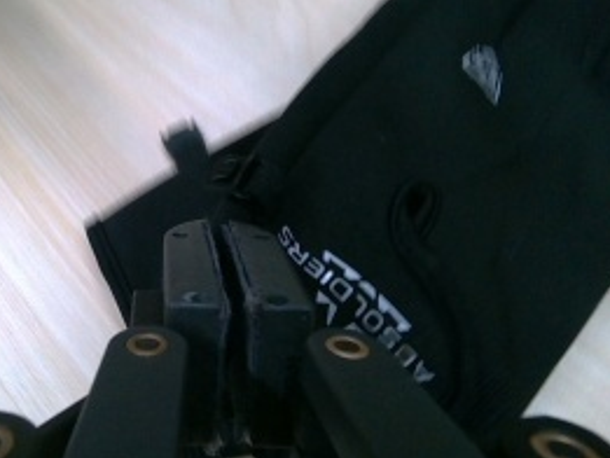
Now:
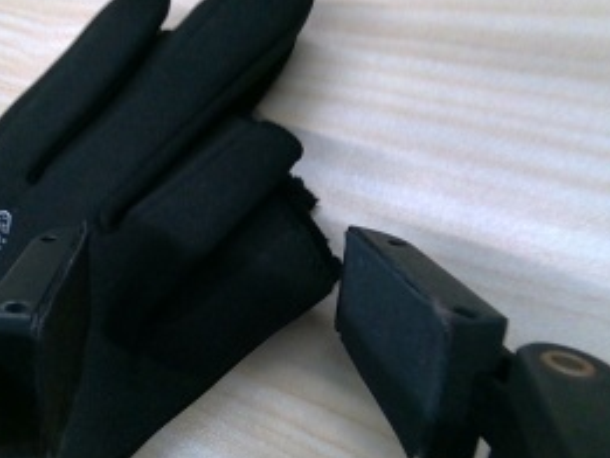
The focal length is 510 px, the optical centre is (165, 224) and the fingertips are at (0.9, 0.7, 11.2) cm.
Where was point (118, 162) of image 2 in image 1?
[568, 121]
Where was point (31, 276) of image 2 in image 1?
out of view
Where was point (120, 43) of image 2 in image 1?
[575, 20]
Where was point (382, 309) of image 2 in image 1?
out of view
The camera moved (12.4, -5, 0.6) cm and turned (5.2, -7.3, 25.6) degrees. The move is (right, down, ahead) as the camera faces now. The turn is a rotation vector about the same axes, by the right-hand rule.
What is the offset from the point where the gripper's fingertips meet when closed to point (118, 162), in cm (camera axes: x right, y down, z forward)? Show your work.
Same point in image 1: (568, 121)
Lens distortion: small
Without the rotation = (568, 121) rotated by (-5.2, 7.3, -25.6) degrees = (584, -32)
Disparity in x = 584 - 118 = 466 px
Pixels from centre = 584 - 165 = 419 px
Depth = (focal length * move right - pixels from centre * move ahead) / disparity = (510 * 12.4 - 419 * 0.6) / 466 = (6324 - 251.4) / 466 = 6072.6 / 466 = 13.0 cm
Right of the camera = (x - centre x) * depth / focal length = (118 - 165) * 13.0 / 510 = -1.2 cm
Down from the camera = (y - centre y) * depth / focal length = (162 - 224) * 13.0 / 510 = -1.6 cm
From the fingertips = (right, down, depth) - fingertips = (-1.2, -1.6, 13.0) - (0.9, 0.7, 11.2) = (-2.1, -2.3, 1.8) cm
Between the fingers? no
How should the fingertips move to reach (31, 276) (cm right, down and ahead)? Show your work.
Same point in image 1: out of view, so can't triangulate
Depth ~ 7.9 cm
Right of the camera = (x - centre x) * depth / focal length = (31 - 165) * 7.9 / 510 = -2.1 cm
Down from the camera = (y - centre y) * depth / focal length = (276 - 224) * 7.9 / 510 = 0.8 cm
From the fingertips = (right, down, depth) - fingertips = (-2.1, 0.8, 7.9) - (0.9, 0.7, 11.2) = (-3.0, 0.1, -3.3) cm
Between the fingers? maybe
